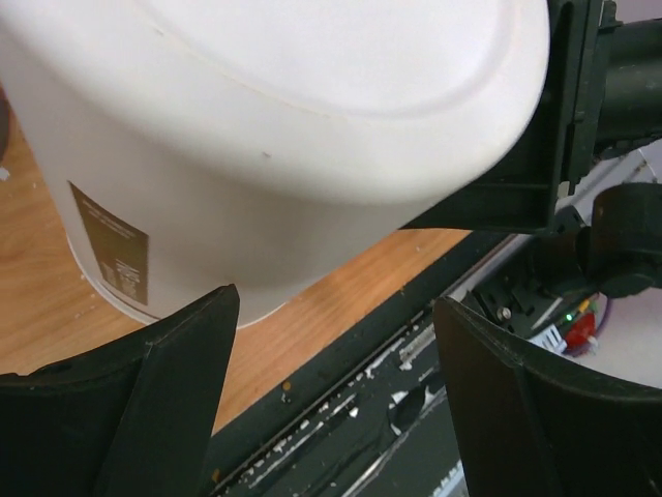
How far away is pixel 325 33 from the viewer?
0.083 m

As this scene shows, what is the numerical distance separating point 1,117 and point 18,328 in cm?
13.9

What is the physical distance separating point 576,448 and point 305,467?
27.7 cm

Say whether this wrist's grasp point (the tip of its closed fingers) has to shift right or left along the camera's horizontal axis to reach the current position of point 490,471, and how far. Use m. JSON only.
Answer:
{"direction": "right", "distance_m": 0.036}

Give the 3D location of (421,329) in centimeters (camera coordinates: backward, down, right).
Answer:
(-36.8, 7.1, 7.7)

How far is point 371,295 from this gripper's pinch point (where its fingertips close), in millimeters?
208

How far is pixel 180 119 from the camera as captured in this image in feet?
0.240

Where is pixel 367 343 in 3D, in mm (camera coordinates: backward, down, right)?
(-347, 78, 26)

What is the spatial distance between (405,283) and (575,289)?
17.2 cm

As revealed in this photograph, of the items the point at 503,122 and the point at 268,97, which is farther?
the point at 503,122

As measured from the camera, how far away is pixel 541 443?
71 millimetres

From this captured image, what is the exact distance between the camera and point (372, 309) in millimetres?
352

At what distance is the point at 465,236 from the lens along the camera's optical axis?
1.380 feet

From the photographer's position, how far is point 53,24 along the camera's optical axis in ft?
0.226

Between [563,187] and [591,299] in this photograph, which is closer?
[563,187]

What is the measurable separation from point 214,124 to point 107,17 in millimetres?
25

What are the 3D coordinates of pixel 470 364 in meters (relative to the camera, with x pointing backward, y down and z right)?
(-0.108, 0.030, 0.036)

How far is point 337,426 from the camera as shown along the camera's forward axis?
1.035ft

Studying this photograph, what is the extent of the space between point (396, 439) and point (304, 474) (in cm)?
8.1

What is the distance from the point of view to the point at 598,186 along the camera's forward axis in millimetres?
534

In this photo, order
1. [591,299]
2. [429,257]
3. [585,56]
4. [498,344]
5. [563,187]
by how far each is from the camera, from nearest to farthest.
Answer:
1. [498,344]
2. [585,56]
3. [563,187]
4. [429,257]
5. [591,299]

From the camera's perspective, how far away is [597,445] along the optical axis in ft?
0.183

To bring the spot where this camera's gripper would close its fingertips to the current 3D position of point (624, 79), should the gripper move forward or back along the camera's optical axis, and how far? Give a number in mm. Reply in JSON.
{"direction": "forward", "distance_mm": 32}

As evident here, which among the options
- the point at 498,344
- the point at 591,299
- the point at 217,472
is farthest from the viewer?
the point at 591,299

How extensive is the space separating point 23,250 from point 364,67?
0.899 ft

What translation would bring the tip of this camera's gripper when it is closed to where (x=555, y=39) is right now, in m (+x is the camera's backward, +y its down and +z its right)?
(-0.004, -0.100, 0.085)
